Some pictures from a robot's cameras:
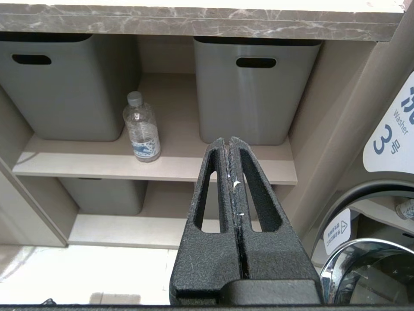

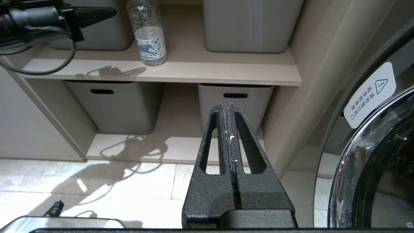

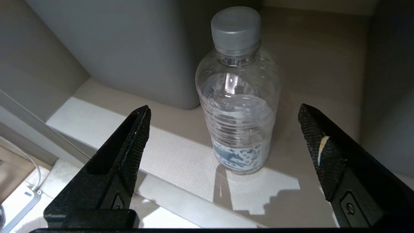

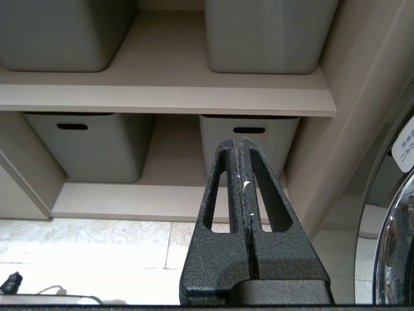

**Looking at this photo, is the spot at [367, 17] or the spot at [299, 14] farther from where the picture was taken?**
The spot at [299, 14].

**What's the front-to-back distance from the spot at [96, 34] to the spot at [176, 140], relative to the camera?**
~0.483 meters.

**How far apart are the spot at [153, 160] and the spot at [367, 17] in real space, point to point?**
~0.748 meters.

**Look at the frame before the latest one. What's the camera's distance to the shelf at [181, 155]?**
~0.299 meters.

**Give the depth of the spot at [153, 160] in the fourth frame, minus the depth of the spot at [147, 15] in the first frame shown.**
0.634 meters.

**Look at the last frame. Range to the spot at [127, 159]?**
~0.833 meters.

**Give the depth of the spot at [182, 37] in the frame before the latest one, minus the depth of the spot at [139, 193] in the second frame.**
-0.554 meters.

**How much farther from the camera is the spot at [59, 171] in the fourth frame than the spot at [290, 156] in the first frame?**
0.137 meters.

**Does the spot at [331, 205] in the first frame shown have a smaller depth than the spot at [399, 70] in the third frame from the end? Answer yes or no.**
No.

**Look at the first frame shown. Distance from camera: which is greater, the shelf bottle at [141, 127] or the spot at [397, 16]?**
The shelf bottle at [141, 127].

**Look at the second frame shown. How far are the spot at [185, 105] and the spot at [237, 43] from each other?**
~0.515 meters.

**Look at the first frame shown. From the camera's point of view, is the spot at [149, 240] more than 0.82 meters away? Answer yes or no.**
Yes.

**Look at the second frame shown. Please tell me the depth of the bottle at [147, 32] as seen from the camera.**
~0.495 meters.

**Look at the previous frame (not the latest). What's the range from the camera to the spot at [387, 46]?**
~0.258 meters.

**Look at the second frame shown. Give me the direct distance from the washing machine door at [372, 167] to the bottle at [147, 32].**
~0.512 meters.

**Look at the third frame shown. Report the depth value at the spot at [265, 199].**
~0.252 meters.

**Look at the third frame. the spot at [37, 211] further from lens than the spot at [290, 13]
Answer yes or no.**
Yes.

